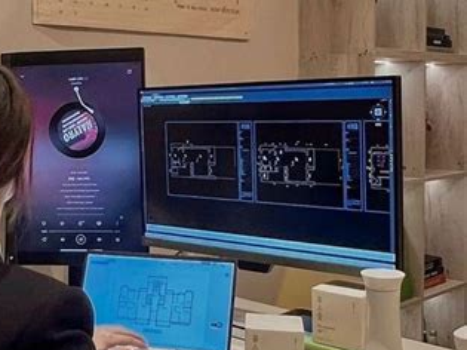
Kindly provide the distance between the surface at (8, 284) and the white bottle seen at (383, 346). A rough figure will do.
around 2 feet
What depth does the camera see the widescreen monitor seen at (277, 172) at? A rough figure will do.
around 7 feet
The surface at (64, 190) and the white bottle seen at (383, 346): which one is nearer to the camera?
the white bottle seen at (383, 346)
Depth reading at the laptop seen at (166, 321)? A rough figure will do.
around 6 feet
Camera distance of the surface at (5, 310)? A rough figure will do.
around 4 feet
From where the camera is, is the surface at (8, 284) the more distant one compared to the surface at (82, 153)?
no
